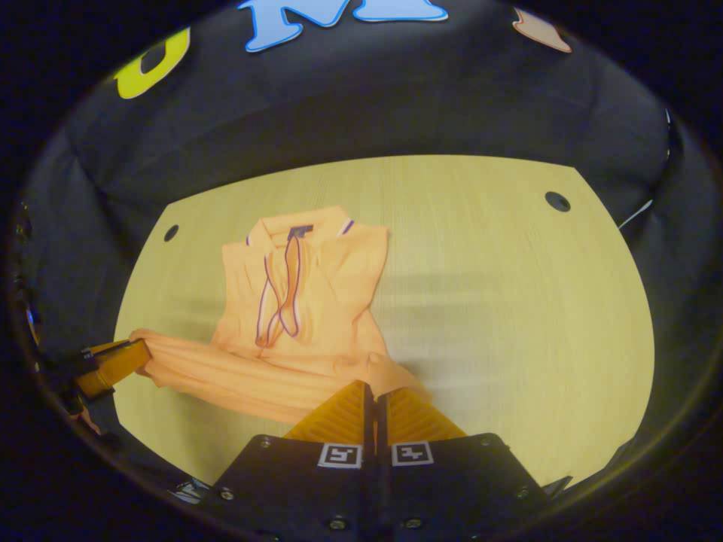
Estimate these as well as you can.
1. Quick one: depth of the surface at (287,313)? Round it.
about 31 cm
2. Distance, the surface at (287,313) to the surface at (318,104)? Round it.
about 45 cm
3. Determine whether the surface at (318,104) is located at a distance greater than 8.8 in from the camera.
yes
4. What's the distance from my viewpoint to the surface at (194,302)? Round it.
about 36 cm
